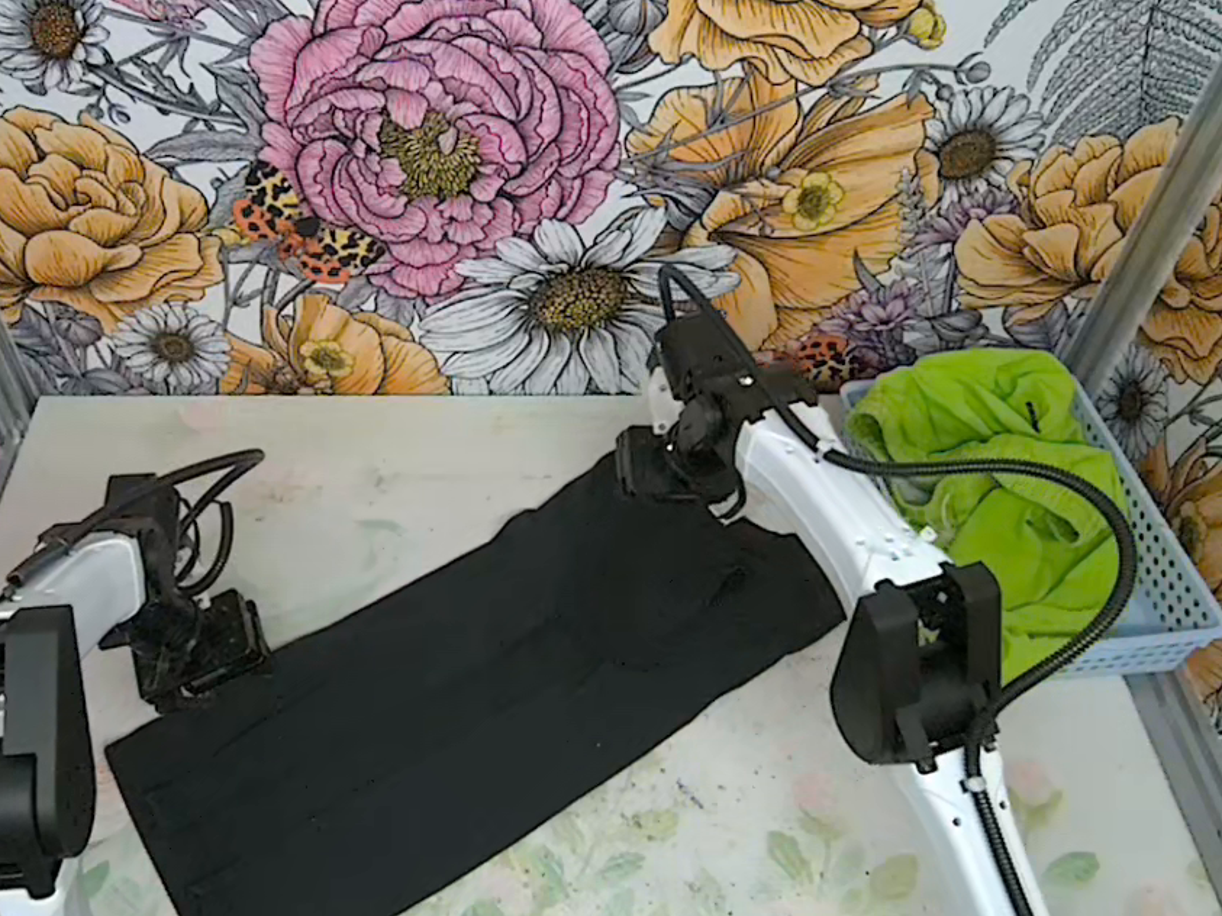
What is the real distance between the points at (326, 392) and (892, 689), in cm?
77.2
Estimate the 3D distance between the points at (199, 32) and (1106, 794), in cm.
102.2
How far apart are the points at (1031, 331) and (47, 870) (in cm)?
111.5
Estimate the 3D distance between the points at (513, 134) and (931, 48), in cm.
37.4
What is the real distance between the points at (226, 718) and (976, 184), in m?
0.872
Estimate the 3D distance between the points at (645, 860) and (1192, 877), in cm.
45.0
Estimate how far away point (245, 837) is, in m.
0.922
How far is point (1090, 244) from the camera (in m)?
1.126
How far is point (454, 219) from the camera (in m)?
1.095
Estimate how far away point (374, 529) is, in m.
1.132
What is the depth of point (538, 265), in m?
1.136
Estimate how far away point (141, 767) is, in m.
0.956
